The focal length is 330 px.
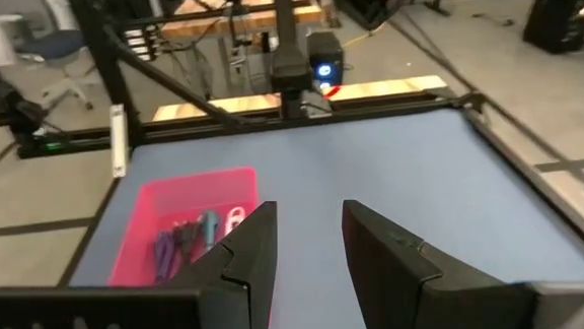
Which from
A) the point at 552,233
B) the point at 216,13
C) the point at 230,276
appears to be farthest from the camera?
the point at 216,13

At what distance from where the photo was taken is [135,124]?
28.17 inches

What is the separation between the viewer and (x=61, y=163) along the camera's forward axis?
743 millimetres

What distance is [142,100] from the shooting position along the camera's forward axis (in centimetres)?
82.1

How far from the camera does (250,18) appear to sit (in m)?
1.587

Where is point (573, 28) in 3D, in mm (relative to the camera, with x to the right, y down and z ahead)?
(2372, -1140, 2777)

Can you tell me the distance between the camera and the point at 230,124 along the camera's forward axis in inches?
29.08

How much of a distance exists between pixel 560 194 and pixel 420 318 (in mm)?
589

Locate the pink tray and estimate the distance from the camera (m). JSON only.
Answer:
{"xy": [181, 190], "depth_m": 0.538}

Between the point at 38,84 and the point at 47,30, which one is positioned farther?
the point at 38,84

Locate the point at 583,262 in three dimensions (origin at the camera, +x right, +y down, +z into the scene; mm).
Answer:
(374, 126, 426)

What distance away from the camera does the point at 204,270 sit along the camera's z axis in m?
0.061

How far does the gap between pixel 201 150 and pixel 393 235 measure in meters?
0.670

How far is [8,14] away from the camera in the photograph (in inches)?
100.61

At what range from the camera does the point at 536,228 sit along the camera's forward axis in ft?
1.552

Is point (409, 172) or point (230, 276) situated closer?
point (230, 276)

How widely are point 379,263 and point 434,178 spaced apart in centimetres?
55.0

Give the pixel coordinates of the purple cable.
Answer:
(163, 252)

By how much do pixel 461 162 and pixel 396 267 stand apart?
1.994 feet
